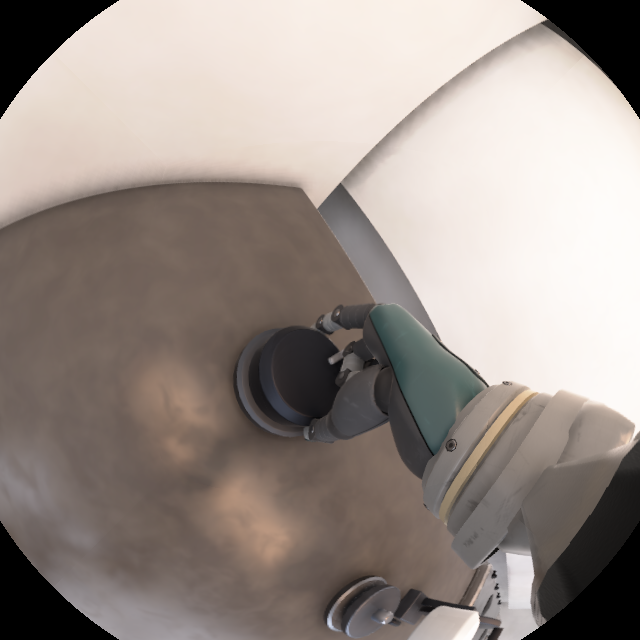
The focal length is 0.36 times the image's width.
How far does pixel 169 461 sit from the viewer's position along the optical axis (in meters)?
0.125

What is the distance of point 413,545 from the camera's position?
0.200 meters

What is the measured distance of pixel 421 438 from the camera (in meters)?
0.063

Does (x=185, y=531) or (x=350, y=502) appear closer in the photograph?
(x=185, y=531)

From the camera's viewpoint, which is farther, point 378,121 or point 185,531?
point 378,121

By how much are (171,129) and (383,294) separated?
64.1 cm

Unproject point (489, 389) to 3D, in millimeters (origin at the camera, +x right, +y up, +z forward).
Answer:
(59, -24, 61)

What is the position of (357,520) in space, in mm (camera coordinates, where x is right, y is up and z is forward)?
(42, -227, 185)

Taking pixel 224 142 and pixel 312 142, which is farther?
pixel 312 142

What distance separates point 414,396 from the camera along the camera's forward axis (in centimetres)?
7.4

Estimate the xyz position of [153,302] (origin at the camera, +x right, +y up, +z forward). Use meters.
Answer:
(-0.150, 0.016, 0.167)

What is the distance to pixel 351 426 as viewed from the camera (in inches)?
4.18

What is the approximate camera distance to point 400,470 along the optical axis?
249mm

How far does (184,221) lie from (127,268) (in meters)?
0.090

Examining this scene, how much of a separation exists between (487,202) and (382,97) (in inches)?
10.10

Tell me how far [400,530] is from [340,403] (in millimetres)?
285

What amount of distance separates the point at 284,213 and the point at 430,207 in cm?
28.2

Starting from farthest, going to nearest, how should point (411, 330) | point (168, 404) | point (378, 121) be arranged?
point (378, 121)
point (168, 404)
point (411, 330)

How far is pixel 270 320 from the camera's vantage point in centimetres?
23.5

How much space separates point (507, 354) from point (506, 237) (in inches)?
8.93

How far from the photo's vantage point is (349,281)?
344mm

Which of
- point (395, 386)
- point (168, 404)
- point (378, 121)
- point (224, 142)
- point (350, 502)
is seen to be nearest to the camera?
point (395, 386)

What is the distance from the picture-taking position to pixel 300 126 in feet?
0.813
